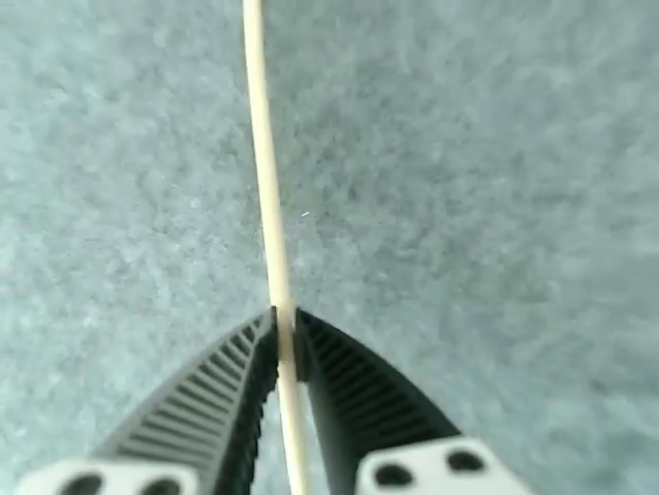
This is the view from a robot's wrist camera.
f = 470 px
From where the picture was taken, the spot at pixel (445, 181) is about 0.139 metres away.
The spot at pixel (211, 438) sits 0.083 metres from the camera.
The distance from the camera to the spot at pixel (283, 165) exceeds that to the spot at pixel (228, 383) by 0.050 metres.
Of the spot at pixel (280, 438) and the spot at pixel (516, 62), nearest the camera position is the spot at pixel (516, 62).
